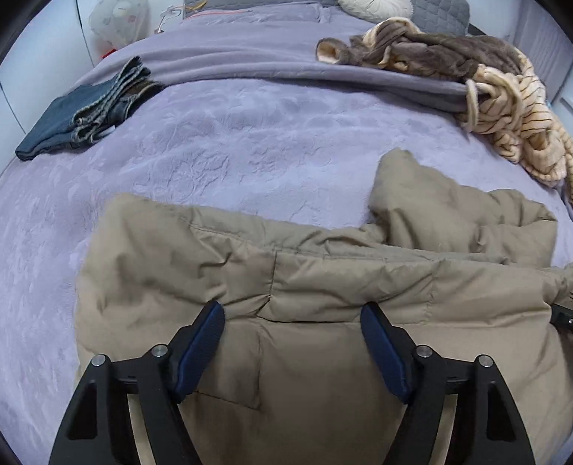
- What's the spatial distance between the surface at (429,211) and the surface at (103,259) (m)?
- Roughly 0.201 metres.
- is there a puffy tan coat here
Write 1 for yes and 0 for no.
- 1
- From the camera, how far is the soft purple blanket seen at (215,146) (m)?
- Roughly 0.225 metres.
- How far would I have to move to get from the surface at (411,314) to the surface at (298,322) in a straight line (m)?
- Roughly 0.063 metres.
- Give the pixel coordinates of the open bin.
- I don't see the open bin anywhere in the frame.
